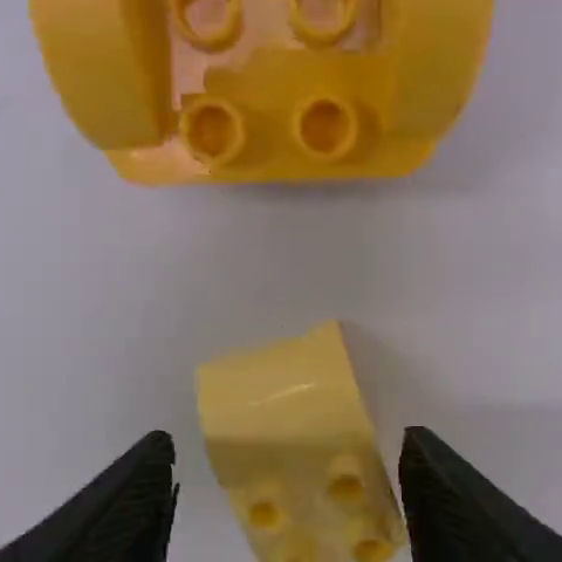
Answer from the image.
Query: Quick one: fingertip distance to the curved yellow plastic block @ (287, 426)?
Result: It's 1.6 cm.
